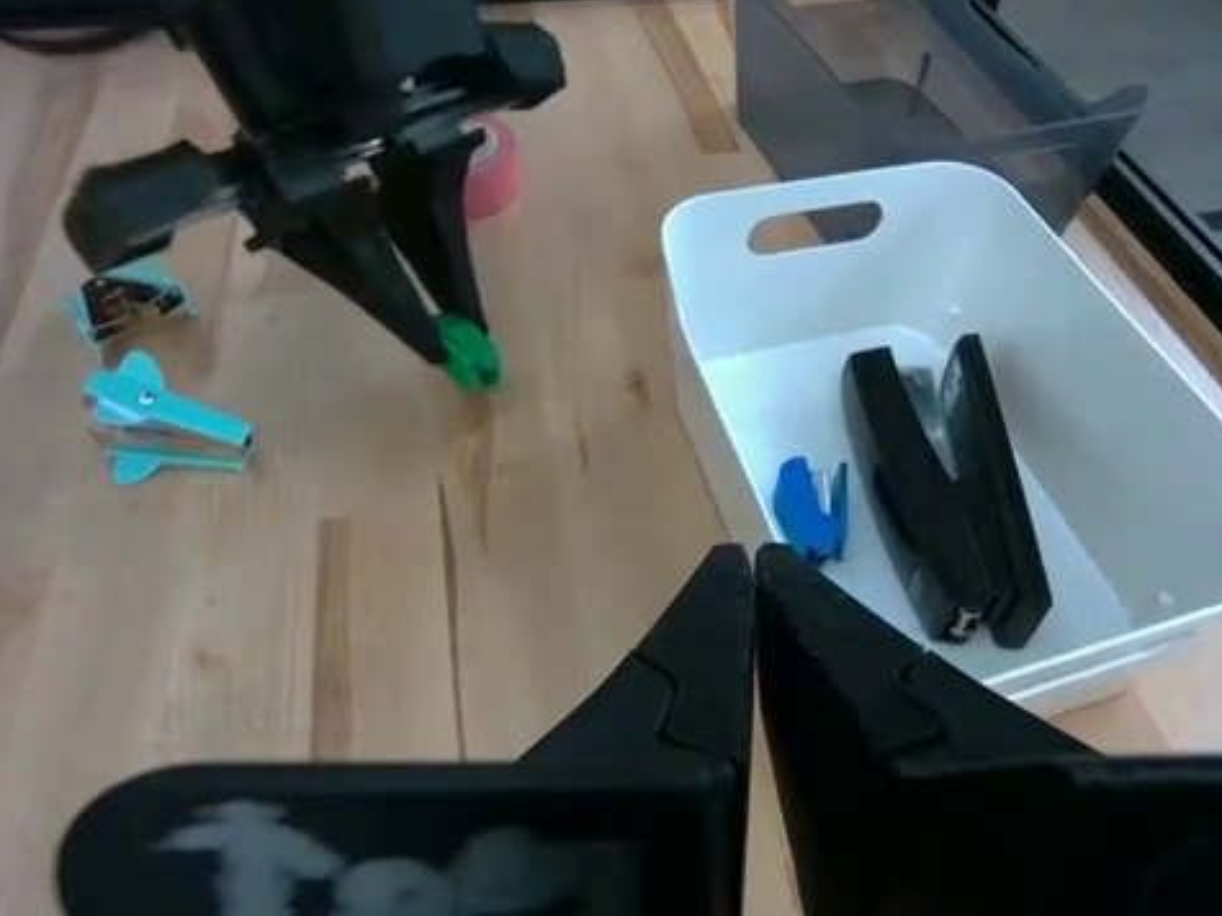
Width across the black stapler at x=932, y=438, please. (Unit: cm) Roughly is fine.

about 5 centimeters

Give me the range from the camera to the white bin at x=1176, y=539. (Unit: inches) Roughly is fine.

about 11 inches

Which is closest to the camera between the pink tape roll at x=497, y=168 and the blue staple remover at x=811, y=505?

the blue staple remover

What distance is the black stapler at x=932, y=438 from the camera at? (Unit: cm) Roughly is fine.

about 31 centimeters

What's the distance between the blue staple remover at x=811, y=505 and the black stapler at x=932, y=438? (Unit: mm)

about 54 millimeters

